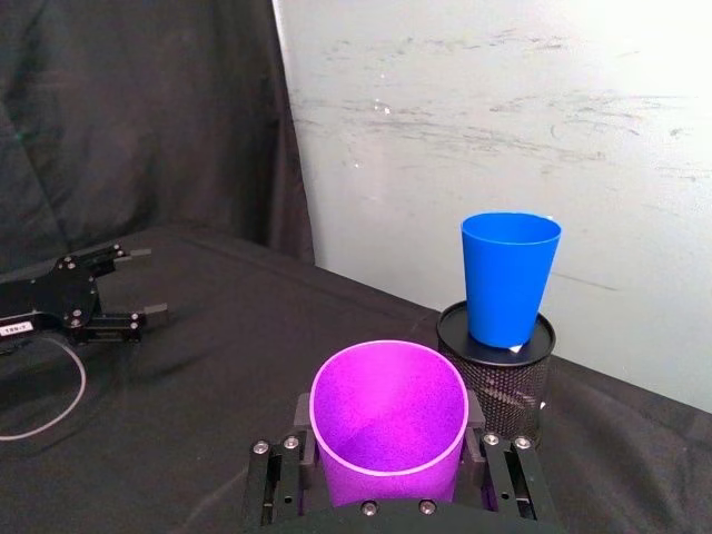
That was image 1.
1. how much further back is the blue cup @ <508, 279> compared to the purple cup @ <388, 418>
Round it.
10 cm
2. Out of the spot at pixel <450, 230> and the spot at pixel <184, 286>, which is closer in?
The spot at pixel <184, 286>
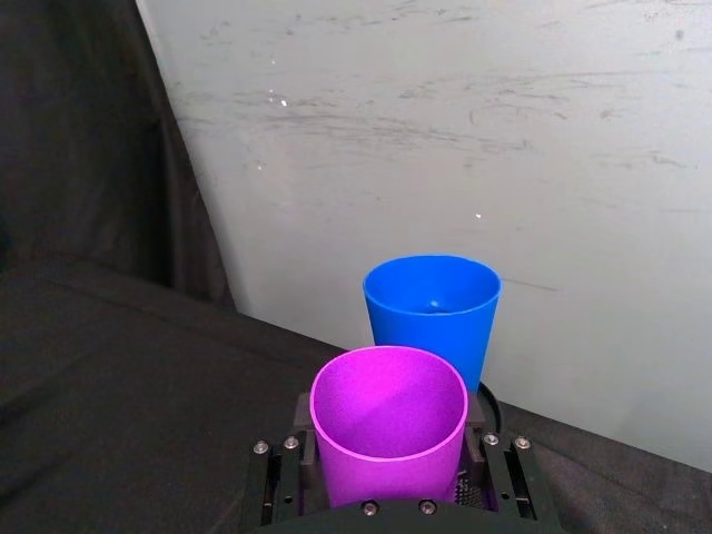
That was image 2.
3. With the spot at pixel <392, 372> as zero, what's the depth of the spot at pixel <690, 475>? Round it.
14 cm
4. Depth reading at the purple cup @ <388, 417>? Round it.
16 cm
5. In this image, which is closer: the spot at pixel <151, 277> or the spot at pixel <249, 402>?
The spot at pixel <249, 402>
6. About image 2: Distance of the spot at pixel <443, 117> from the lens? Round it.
55 cm
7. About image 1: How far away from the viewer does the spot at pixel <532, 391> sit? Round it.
30 cm
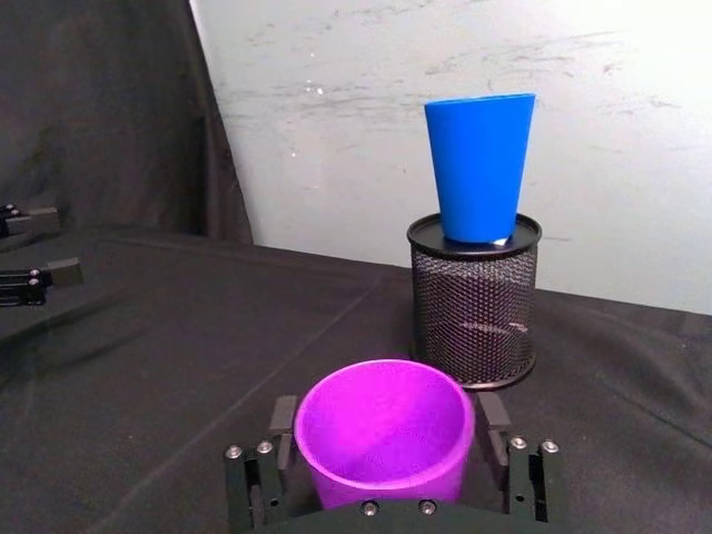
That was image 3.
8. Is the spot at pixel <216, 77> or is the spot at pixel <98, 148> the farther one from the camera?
The spot at pixel <216, 77>
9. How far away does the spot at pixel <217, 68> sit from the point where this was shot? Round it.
89 cm
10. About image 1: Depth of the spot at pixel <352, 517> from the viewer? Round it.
11 cm
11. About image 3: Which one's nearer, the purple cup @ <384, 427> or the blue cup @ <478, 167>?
The purple cup
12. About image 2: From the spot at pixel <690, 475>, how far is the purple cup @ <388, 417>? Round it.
26 cm
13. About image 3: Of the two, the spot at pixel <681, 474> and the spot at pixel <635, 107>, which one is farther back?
The spot at pixel <635, 107>
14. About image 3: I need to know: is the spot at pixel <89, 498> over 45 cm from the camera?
No
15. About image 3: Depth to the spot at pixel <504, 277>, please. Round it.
25 cm
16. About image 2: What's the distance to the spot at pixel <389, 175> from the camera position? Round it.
64 cm
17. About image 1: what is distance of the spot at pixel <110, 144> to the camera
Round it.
76 cm
